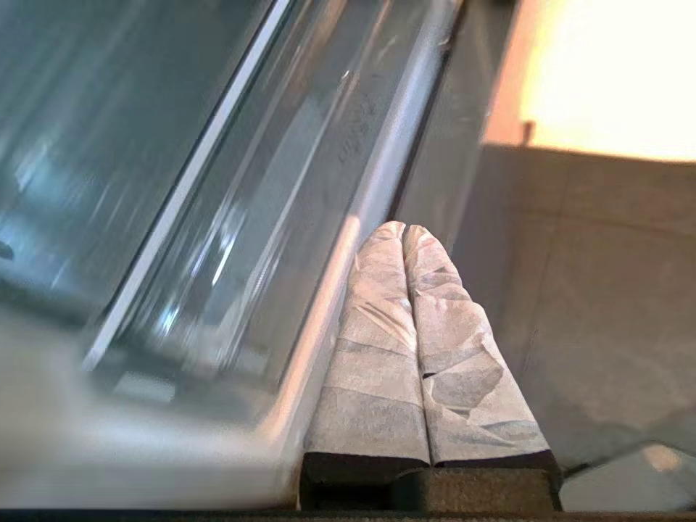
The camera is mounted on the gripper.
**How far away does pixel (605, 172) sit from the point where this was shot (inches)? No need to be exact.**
The camera is 44 in from pixel (605, 172).

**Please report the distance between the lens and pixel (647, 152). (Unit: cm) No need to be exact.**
It's roughly 111 cm from the lens.

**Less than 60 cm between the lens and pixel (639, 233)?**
no

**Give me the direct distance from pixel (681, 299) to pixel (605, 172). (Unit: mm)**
It's about 346 mm.

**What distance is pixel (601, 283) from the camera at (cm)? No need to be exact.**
It's about 102 cm away.

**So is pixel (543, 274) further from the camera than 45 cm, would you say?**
yes

